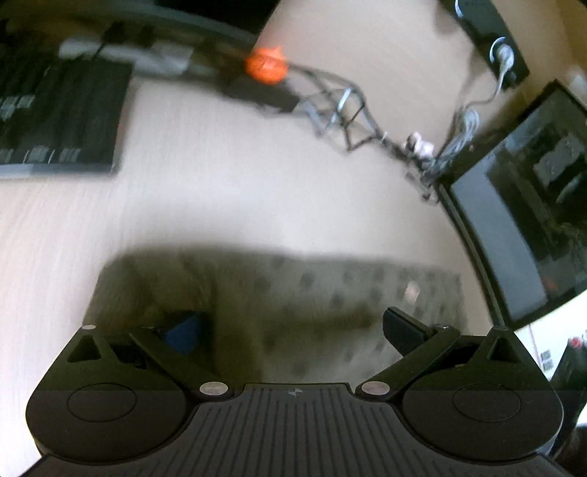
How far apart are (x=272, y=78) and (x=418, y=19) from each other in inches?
9.62

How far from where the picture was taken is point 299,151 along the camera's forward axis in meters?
0.381

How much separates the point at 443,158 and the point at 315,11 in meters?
0.421

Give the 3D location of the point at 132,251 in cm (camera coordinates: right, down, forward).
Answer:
(-11.4, 0.7, 17.0)

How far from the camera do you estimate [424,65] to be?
34.7cm

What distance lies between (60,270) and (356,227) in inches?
12.78

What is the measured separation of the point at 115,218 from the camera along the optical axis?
0.174 m

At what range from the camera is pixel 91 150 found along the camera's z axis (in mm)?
152

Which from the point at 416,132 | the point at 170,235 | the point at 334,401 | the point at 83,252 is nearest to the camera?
the point at 334,401

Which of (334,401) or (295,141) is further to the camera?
(295,141)

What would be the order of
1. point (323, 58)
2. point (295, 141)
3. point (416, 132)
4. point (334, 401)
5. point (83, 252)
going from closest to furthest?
point (334, 401) → point (83, 252) → point (323, 58) → point (295, 141) → point (416, 132)

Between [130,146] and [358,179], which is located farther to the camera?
[358,179]

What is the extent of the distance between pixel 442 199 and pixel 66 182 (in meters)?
0.652

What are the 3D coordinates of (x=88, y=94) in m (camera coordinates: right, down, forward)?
(-0.179, -0.128, 0.162)

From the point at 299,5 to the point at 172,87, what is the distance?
19.2 centimetres

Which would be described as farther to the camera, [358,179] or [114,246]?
[358,179]

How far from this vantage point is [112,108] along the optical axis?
0.573 ft

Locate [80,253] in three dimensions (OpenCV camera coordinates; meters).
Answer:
(-0.145, 0.008, 0.145)

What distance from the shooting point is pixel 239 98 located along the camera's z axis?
0.335 meters

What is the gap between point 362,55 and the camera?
32.8 centimetres

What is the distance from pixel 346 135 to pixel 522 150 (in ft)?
1.250

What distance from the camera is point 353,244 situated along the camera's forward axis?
0.328m

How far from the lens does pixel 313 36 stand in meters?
0.295
